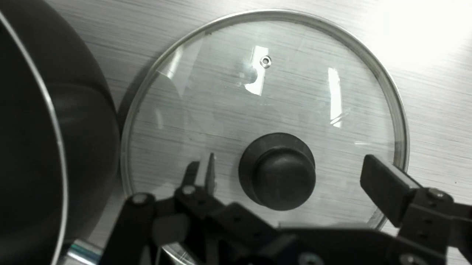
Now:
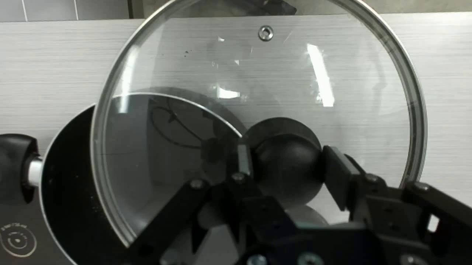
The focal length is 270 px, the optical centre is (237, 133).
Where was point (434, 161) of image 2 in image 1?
hidden
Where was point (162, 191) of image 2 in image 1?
out of view
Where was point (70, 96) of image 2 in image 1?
out of view
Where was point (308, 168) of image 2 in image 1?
moved
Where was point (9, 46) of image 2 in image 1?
out of view
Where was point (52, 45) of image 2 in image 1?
out of view
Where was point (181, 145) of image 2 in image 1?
out of view
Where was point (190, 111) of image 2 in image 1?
out of view
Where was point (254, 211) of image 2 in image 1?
on the gripper
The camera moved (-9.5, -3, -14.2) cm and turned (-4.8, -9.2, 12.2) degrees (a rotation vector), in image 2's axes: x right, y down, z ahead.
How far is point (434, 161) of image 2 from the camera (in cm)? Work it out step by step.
Match in image 1: hidden, so can't triangulate
Depth ≈ 38.0 cm
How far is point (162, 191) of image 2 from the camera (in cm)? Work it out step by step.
Match in image 1: out of view, so can't triangulate
Depth ≈ 20.6 cm
